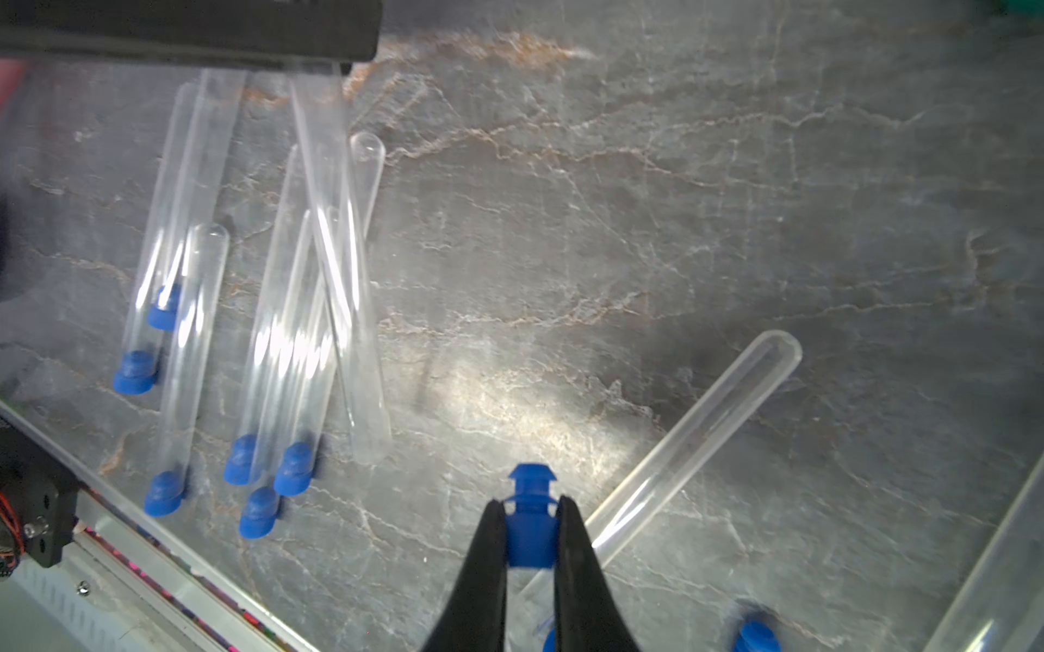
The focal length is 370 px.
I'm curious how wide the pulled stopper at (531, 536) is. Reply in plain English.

The physical width of the pulled stopper at (531, 536) comes out to 1 centimetre.

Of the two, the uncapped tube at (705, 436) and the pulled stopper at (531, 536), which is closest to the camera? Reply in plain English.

Between the pulled stopper at (531, 536) and the uncapped tube at (705, 436), the nearer to the camera turns out to be the pulled stopper.

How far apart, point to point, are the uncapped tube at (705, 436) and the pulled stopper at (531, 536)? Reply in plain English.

The estimated distance from the pulled stopper at (531, 536) to the uncapped tube at (705, 436) is 8 centimetres.

